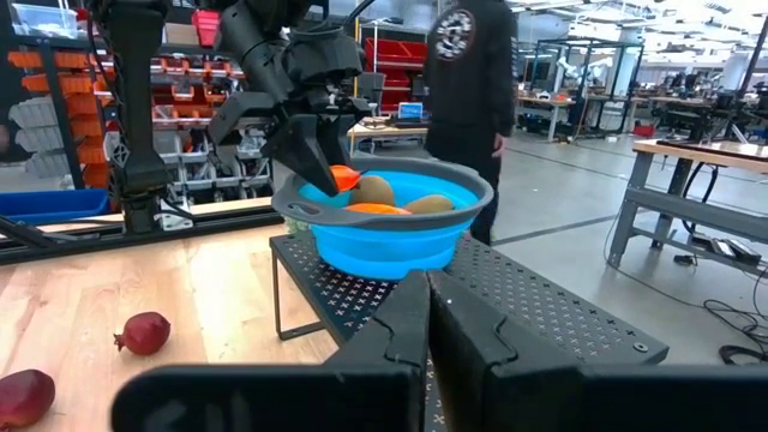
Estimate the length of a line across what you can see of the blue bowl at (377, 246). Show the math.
Actual size ≈ 15.6 cm
Opposite edges: (284, 214), (471, 222)
Size in pixels = √((471 − 284)² + (222 − 214)²) = 187 px
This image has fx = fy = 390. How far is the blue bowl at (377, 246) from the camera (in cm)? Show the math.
Depth = focal length × actual size ÷ size in pixels = 390 × 15.6 ÷ 187 = 32.5 cm
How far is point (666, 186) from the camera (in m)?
2.59
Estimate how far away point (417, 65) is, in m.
4.86
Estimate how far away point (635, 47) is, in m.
5.37
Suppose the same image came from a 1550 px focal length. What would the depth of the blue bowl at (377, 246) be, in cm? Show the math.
Depth = focal length × actual size ÷ size in pixels = 1550 × 15.6 ÷ 187 = 129.3 cm
